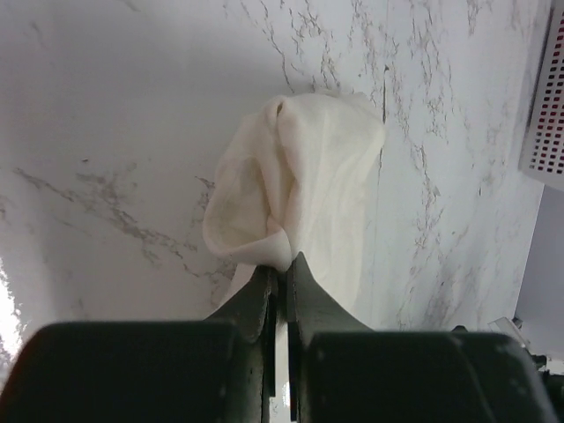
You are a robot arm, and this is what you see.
farther from viewpoint the spot at pixel (49, 181) vs the spot at pixel (436, 24) = The spot at pixel (436, 24)
depth of the spot at pixel (172, 74) = 213mm
the spot at pixel (36, 327)/the spot at pixel (220, 285) closer to camera = The spot at pixel (36, 327)
the spot at pixel (112, 106) z distance from camera = 198mm
est. distance the spot at pixel (220, 285) to the spot at pixel (436, 24) = 336mm
dist the spot at pixel (250, 96) to the spot at pixel (49, 181) = 138mm
the spot at pixel (250, 96) depth = 249mm
